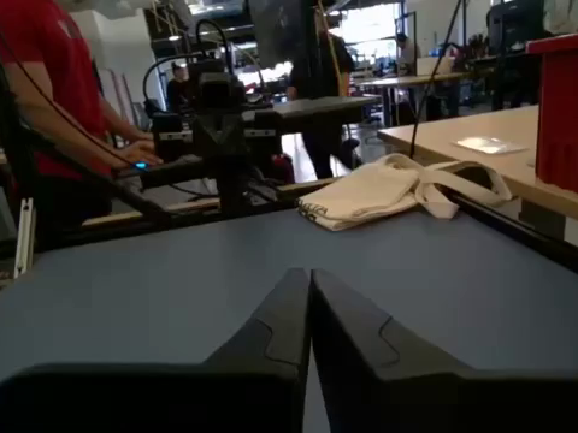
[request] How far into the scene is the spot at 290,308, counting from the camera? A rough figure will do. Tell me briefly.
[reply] Maybe 3 inches.
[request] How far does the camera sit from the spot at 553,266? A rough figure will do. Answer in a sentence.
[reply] The camera is 18 inches from the spot at 553,266.
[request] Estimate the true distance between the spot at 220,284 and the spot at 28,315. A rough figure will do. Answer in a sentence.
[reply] That's roughly 10 inches.
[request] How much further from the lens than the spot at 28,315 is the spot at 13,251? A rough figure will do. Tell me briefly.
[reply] 8 inches farther.
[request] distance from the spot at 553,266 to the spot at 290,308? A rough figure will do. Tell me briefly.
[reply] Roughly 19 inches.
